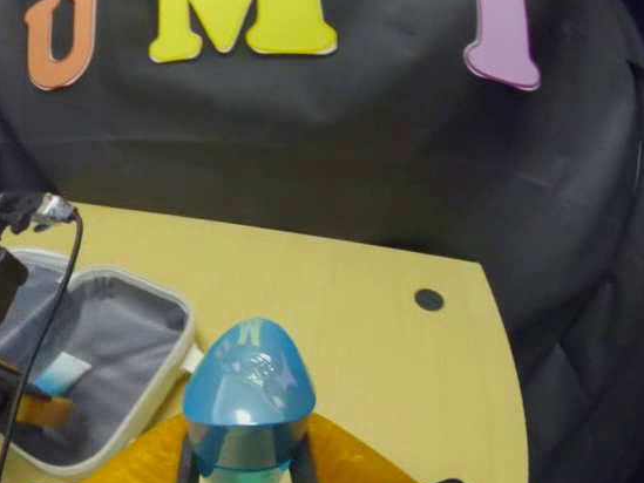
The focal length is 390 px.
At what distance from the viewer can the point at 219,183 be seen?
2.398 ft

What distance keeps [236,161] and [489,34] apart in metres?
0.53

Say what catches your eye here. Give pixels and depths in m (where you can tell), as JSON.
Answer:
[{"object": "clear blue cap", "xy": [248, 402]}, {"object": "suitcase", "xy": [158, 385], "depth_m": 0.322}, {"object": "table", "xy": [359, 326], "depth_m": 0.532}]

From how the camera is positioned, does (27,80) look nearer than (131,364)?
No

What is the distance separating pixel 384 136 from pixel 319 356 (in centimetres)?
42.0

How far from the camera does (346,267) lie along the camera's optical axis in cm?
66.0

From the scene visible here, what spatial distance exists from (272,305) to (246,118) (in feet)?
1.22

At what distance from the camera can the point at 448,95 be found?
580 mm

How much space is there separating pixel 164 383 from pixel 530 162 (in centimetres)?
69.6

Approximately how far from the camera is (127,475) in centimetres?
7.9

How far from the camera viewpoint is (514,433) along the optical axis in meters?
0.38

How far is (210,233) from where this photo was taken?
722mm

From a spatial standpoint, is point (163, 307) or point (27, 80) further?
point (27, 80)

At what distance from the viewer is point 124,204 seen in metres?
0.79

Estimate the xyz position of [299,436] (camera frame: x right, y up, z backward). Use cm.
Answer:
(-0.4, -6.6, -10.3)

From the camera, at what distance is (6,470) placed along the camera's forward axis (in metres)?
0.24

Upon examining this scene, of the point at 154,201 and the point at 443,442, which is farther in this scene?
the point at 154,201

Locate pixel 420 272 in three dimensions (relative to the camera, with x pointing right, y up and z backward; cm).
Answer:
(17.8, -5.8, -67.0)
